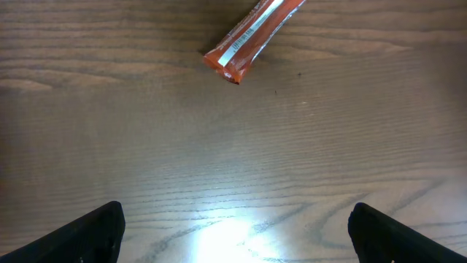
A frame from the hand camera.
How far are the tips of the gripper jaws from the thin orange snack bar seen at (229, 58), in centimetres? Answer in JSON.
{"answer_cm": 20.0}

